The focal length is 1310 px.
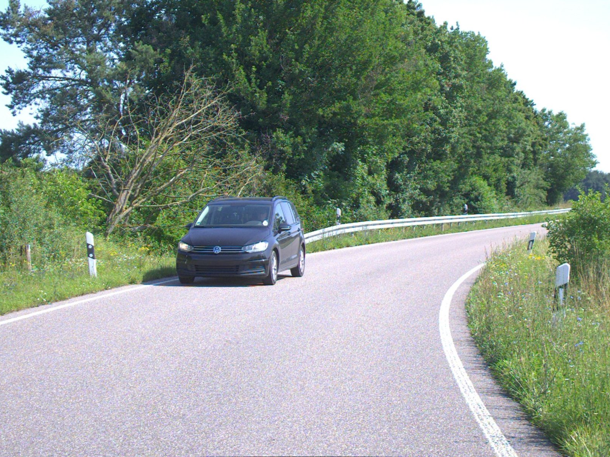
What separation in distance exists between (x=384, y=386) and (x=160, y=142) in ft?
114

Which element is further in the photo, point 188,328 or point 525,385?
point 188,328

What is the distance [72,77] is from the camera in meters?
50.3

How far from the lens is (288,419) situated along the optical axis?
8.99 meters

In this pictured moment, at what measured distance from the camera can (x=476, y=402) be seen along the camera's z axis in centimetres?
995

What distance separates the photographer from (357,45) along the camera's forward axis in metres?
47.9

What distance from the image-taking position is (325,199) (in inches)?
1906

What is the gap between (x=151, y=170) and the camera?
40.9 m

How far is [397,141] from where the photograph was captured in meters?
51.3

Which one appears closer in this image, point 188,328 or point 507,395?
point 507,395

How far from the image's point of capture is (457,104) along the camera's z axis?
6240 centimetres

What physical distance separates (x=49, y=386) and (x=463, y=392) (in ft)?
10.9

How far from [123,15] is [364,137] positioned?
11.9 meters

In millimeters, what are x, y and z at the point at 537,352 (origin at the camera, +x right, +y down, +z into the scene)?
(2042, 1086, 11490)

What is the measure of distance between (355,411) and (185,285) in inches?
550

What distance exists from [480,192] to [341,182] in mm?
18832

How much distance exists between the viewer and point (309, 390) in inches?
418

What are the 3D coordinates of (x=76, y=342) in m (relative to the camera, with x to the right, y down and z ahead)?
(-2.44, 1.21, 13.93)

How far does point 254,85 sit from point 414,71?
782 cm

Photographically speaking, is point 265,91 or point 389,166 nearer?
point 265,91

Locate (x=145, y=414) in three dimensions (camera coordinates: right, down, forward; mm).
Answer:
(-1138, 1315, 9292)

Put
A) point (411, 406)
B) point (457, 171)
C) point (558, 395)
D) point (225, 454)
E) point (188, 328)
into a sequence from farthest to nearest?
point (457, 171) → point (188, 328) → point (411, 406) → point (558, 395) → point (225, 454)

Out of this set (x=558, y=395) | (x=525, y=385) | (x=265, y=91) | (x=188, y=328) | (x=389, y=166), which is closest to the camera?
(x=558, y=395)
